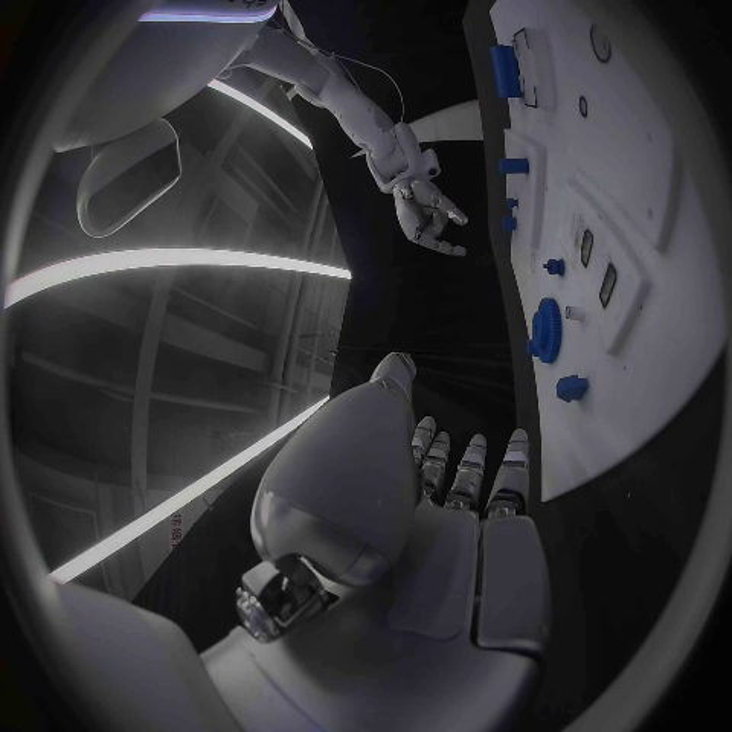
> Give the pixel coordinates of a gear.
(x=545, y=327)
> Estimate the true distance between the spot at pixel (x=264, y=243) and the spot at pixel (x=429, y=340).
The distance is about 8 feet.
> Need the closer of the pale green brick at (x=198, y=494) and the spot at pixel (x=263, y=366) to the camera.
I don't see the pale green brick anywhere in the frame.
